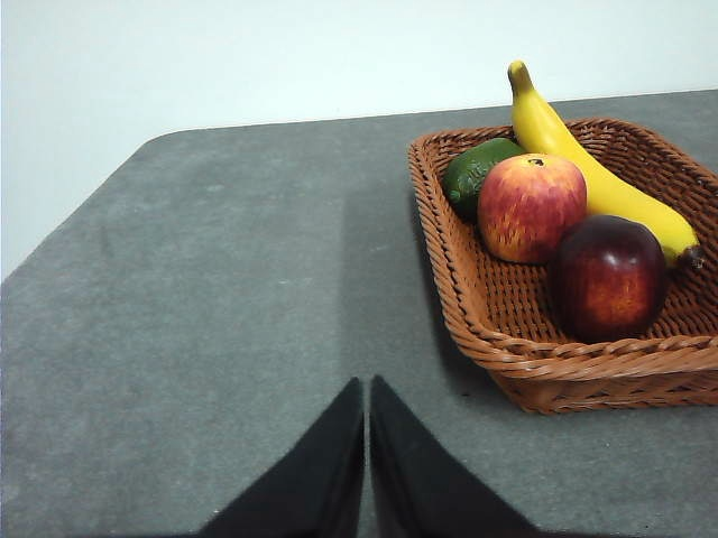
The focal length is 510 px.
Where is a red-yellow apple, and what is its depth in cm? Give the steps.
Pixel: (532, 198)
Edges: (478, 208), (586, 208)
Size in the image = 586 - 478 = 108 px
Real size ~ 6.7 cm
Distance = focal length * real size / size in the image = 510 * 6.7 / 108 = 31.6 cm
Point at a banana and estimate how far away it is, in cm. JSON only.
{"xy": [542, 131], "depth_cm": 39.1}
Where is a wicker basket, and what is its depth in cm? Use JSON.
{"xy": [495, 305], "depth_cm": 31.7}
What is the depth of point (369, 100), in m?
0.686
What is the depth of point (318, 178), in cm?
53.0
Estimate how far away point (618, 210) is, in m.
0.336
